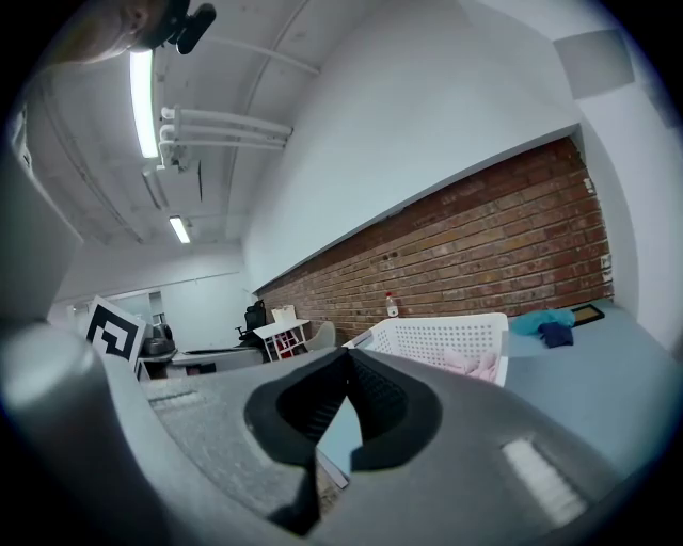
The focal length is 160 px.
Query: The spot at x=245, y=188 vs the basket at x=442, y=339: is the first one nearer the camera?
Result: no
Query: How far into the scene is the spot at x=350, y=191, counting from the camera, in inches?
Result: 37.8 inches.
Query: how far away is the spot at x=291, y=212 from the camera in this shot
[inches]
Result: Its depth is about 62.6 inches.
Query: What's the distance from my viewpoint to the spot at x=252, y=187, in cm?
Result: Somewhere near 252.6 centimetres.
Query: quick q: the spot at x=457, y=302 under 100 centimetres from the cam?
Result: yes
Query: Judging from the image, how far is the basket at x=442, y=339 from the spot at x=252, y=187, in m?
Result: Best guess: 3.337 metres.
